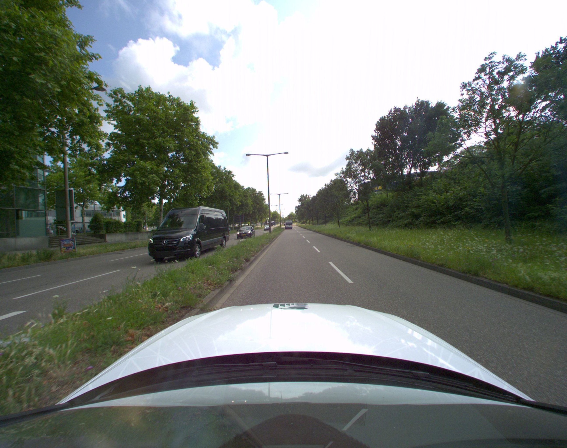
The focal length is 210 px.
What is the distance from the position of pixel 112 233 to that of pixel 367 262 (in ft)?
110

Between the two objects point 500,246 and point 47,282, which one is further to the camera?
point 500,246

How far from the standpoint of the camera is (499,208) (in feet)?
39.8

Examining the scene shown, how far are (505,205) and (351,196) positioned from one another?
13094 millimetres

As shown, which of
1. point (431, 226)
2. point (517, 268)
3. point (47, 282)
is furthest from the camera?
point (431, 226)

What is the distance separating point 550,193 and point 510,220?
1.94 metres

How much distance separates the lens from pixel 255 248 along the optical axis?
1153cm

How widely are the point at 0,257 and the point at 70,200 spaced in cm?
3427

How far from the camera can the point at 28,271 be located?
952 cm

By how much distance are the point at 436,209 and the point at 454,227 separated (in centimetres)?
269

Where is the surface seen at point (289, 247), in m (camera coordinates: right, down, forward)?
(0.14, 1.60, 14.13)

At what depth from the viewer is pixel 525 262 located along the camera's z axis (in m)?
5.53

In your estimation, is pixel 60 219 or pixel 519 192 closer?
pixel 519 192

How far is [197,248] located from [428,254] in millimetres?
10278

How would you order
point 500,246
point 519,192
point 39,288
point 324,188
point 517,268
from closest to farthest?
1. point 517,268
2. point 39,288
3. point 500,246
4. point 519,192
5. point 324,188

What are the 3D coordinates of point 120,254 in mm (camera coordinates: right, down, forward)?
(-11522, 2180, 14652)

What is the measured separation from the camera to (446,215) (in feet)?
52.0

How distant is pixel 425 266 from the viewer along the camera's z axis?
282 inches

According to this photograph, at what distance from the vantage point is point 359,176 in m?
24.7

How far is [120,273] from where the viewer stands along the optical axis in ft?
24.8

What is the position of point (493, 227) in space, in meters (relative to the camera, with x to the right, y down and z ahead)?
(11.27, 0.24, 11.61)

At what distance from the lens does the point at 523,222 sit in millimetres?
10604

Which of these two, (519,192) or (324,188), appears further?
(324,188)
